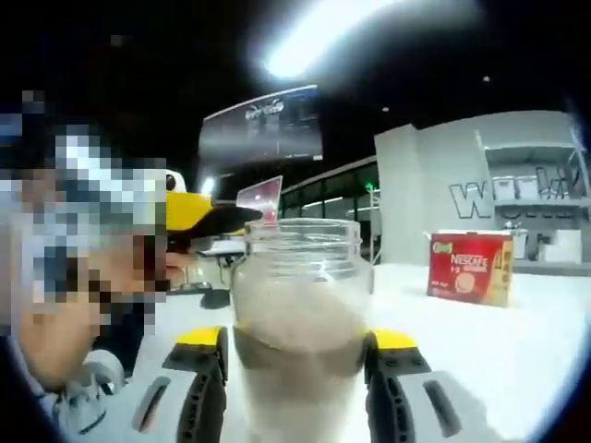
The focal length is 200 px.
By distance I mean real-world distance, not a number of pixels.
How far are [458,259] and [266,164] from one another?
2.226 ft

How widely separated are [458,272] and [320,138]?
1.894 feet

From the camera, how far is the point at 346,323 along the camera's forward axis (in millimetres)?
77

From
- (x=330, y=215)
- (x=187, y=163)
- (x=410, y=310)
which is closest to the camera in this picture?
(x=410, y=310)

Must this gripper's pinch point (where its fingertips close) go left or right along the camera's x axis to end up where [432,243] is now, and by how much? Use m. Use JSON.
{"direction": "right", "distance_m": 0.338}

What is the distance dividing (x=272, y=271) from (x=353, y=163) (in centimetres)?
416.3

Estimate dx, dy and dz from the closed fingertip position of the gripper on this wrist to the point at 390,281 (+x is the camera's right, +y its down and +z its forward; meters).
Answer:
(0.327, 0.097, 0.511)

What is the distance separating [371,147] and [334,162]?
3.287 ft

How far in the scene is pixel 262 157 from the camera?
26.37 inches

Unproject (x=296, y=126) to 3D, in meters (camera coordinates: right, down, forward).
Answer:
(0.001, -0.402, 0.618)

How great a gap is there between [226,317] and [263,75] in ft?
7.59

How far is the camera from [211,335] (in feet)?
0.29

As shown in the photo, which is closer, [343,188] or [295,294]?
[295,294]

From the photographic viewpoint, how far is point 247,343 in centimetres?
8.2

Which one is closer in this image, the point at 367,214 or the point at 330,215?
the point at 367,214

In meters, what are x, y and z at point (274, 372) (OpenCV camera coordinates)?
(-0.010, 0.062, 0.075)

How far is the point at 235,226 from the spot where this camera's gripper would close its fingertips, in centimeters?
10.2

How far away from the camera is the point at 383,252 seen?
2.64 metres

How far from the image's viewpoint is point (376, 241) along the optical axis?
8.438 feet

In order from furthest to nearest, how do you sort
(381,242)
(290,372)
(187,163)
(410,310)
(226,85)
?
(187,163), (381,242), (226,85), (410,310), (290,372)

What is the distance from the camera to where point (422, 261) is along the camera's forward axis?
7.060 feet

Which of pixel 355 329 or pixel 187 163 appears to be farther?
pixel 187 163

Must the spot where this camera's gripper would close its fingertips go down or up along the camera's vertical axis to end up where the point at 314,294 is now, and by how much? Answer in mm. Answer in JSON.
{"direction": "up", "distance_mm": 33}

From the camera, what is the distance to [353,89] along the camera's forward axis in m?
1.74

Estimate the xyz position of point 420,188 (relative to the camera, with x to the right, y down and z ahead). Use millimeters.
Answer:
(1620, -656, 2119)

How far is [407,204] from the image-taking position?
7.539ft

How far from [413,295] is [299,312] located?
0.51 meters
